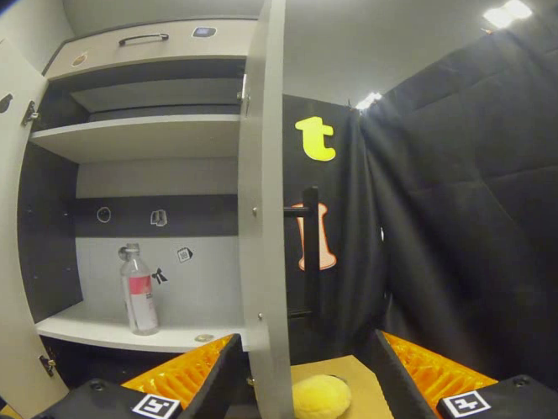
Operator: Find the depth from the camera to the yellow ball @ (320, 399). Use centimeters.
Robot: ~47 cm
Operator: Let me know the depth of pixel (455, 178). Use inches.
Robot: ~30 in
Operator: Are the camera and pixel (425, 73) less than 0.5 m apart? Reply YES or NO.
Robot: NO
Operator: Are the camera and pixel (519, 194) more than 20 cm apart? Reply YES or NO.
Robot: YES
